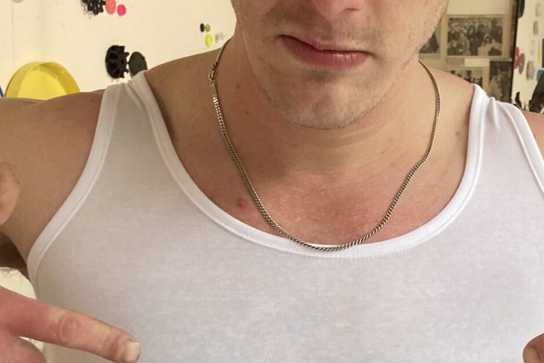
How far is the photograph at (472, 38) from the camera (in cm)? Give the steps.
Edge pixels: (446, 36), (504, 36)
True span ≈ 18.5 cm
Span in the image = 504 − 446 = 58 px
Focal length ≈ 1200 px
Distance = focal length × true span / span in the image = 1200 × 18.5 / 58 = 382.8 cm
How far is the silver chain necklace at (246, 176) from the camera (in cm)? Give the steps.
Edge pixels: (213, 110), (440, 110)
True span ≈ 15.6 cm
Span in the image = 440 − 213 = 227 px
Distance = focal length × true span / span in the image = 1200 × 15.6 / 227 = 82.5 cm
